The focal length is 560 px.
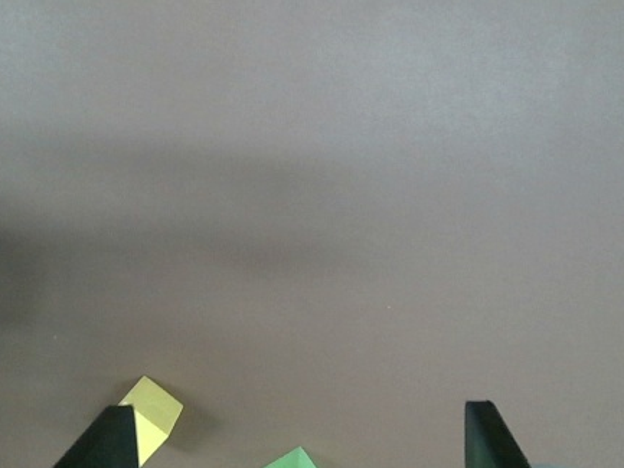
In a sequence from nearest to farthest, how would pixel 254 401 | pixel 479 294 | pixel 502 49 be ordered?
1. pixel 502 49
2. pixel 479 294
3. pixel 254 401

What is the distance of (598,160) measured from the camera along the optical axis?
56.9cm

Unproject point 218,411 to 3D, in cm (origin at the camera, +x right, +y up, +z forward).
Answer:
(-10.8, -20.5, 66.1)

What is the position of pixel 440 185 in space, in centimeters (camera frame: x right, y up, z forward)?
(13.7, 5.2, 58.6)

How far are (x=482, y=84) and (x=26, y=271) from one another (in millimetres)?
536

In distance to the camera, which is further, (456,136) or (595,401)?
(595,401)

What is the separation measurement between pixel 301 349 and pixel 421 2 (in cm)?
39.4

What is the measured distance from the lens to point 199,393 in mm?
657

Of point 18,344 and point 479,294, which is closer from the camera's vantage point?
point 479,294

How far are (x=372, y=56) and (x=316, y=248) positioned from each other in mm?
211

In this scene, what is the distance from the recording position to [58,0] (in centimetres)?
56.9

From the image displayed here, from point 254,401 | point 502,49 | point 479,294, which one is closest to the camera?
point 502,49

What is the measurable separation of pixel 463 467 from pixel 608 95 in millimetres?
448

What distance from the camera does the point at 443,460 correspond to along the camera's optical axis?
2.154 feet

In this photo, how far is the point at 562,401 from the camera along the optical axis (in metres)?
0.631

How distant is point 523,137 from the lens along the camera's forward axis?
569 mm

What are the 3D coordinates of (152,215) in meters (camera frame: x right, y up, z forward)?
(-0.173, 0.021, 0.613)

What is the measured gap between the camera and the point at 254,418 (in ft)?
2.165

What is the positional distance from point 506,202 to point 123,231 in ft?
1.364

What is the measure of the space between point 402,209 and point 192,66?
26.6cm

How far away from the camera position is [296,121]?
0.581 metres

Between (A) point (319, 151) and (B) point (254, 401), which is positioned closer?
(A) point (319, 151)

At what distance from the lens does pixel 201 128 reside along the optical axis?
0.589 meters
